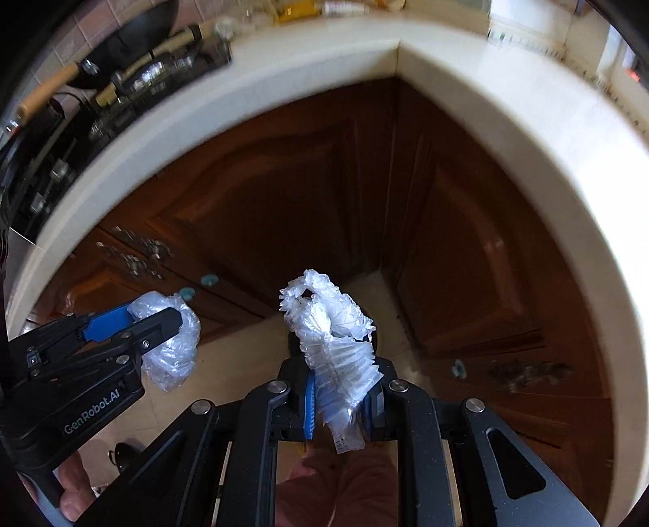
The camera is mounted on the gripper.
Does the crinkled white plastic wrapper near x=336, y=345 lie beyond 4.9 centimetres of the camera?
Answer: yes
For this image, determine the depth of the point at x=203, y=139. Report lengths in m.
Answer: It's 0.204 metres away.
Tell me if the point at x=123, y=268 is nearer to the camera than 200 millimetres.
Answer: no
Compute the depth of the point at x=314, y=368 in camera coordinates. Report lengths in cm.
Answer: The camera is 8.9 centimetres from the point at x=314, y=368.
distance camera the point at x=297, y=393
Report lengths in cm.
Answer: Its depth is about 7.5 centimetres.
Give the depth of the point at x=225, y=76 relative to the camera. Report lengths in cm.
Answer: The camera is 18.4 centimetres from the point at x=225, y=76.
